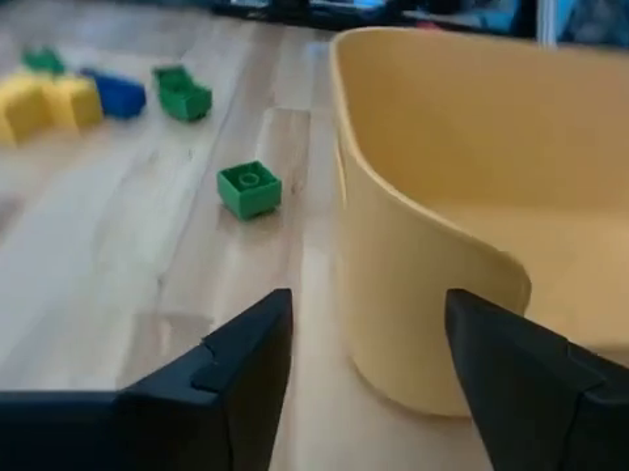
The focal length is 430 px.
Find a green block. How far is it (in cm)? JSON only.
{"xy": [248, 183], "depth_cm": 27.4}
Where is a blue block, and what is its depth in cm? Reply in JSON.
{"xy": [122, 96], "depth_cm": 34.1}
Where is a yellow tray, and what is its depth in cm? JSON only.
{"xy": [541, 162], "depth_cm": 29.7}
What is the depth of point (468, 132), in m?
0.28
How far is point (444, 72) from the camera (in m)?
0.25
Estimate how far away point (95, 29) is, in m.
0.49
